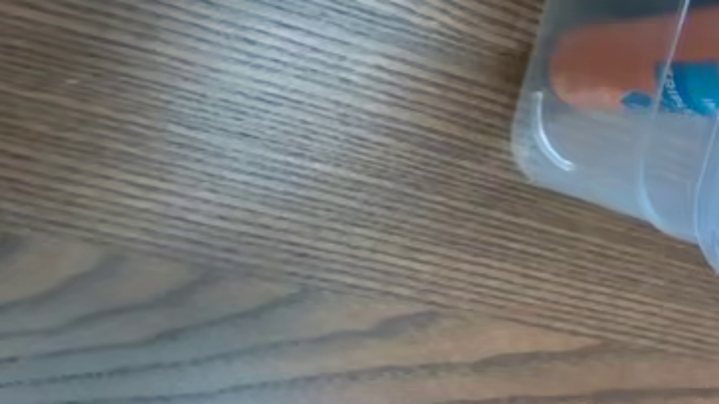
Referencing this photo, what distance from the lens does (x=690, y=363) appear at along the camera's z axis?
270mm

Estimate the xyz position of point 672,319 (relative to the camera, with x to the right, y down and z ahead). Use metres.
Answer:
(0.121, 0.046, 0.263)

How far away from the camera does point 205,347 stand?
0.20 meters

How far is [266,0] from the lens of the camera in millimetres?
192

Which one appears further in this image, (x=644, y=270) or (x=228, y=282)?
(x=644, y=270)

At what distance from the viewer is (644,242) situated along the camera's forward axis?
251 mm

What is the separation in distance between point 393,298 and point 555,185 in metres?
0.07

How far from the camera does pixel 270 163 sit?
7.92 inches

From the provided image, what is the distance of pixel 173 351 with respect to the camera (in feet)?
0.66

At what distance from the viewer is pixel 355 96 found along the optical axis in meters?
0.21

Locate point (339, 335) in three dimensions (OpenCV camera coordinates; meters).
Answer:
(-0.007, 0.046, 0.219)

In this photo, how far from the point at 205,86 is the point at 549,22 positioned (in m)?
0.12

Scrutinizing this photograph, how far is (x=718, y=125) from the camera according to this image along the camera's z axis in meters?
0.13

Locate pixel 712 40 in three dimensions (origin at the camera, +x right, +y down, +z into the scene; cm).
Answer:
(7.1, -3.3, 14.1)

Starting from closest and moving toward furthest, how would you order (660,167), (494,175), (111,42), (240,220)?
(660,167), (111,42), (240,220), (494,175)

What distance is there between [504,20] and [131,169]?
128 millimetres

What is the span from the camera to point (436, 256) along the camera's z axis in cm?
22.5

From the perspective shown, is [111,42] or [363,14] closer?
[111,42]

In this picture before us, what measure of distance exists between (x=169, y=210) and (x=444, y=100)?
0.314 feet

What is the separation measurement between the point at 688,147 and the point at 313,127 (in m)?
0.10

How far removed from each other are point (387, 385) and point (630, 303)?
0.327 ft

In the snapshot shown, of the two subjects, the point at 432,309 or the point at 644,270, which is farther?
the point at 644,270

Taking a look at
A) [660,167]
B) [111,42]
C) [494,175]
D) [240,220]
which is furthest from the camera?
[494,175]
